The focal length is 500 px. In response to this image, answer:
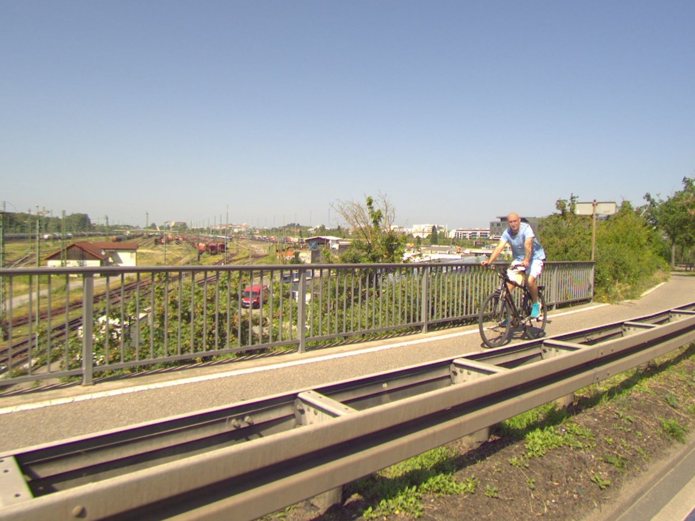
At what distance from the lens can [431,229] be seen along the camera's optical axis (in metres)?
16.6

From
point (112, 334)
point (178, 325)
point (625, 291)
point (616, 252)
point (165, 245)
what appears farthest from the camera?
point (165, 245)

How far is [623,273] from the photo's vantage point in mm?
14847

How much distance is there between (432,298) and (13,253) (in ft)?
149

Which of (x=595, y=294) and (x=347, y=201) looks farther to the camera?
(x=347, y=201)

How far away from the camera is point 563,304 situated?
1134 cm

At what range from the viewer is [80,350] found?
2838 centimetres

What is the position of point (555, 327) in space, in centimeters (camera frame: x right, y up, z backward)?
(347, -107, -860)

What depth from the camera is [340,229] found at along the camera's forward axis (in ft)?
50.5

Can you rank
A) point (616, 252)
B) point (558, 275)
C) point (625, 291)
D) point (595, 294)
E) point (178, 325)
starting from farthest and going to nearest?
point (616, 252) > point (625, 291) > point (595, 294) > point (558, 275) > point (178, 325)

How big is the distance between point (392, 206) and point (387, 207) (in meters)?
1.40

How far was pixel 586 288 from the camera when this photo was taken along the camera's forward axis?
12485mm

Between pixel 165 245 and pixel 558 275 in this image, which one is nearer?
pixel 558 275

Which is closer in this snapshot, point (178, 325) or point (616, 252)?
point (178, 325)

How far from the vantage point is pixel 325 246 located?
15540 millimetres

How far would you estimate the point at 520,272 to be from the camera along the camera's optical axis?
7417 millimetres

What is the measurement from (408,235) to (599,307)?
227 inches

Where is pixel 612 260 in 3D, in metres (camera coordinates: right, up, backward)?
(7.38, 0.00, -14.40)

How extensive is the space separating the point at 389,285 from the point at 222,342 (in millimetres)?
33639

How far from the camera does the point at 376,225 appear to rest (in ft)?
51.2

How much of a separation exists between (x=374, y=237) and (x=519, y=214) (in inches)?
305

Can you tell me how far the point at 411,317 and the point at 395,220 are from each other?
6.97 meters

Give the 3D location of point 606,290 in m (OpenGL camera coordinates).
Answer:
(7.00, -0.77, -14.01)
